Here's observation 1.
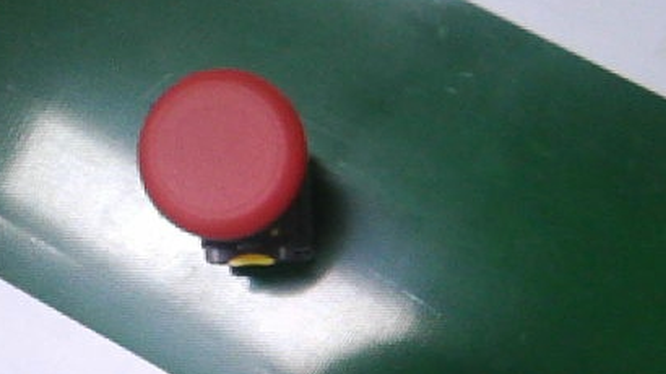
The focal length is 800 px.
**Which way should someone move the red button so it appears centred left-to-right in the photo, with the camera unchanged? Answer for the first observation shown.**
right

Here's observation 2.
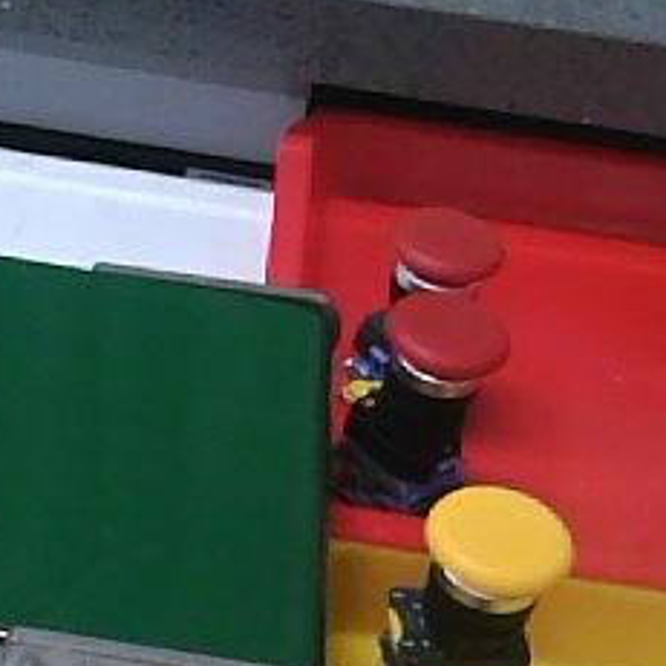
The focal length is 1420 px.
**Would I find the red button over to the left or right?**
right

